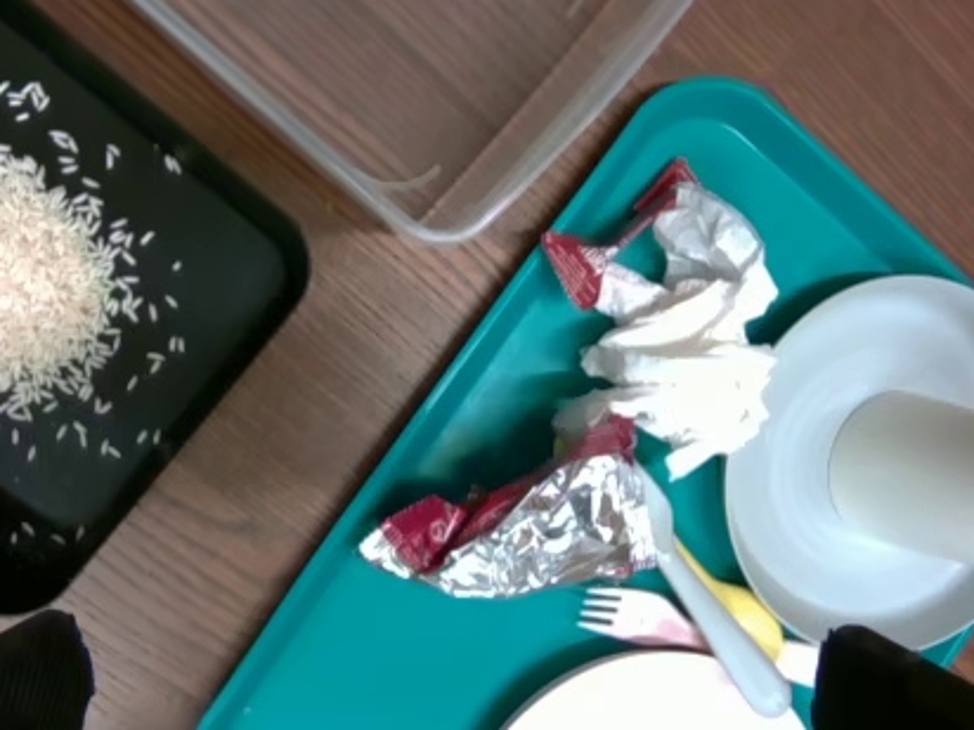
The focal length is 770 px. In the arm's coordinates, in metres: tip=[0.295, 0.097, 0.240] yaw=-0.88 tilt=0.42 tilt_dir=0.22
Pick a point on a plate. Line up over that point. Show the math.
Plate: pixel (911, 334)
Going straight down, the gripper lands at: (337, 414)
Gap right in the image ≈ 0.280 m
Gap up in the image ≈ 0.037 m
Image right, in the arm's axes = (cos(yaw), sin(yaw)) = (cos(-0.88), sin(-0.88)) = (0.637, -0.771)
Image up, in the arm's axes = (-sin(yaw), cos(yaw)) = (0.771, 0.637)
Move = gap right * image right + gap up * image up = 0.280 * (0.637, -0.771) + 0.037 * (0.771, 0.637) = (0.207, -0.192) m
New position = tip + move = (0.295, 0.097) + (0.207, -0.192) = (0.502, -0.095) m
Distance to move = sqrt(0.207^2 + (-0.192)^2) = 0.282 m
Lined up to begin with (within 0.02 m)? 0.282 >= 0.02, so no
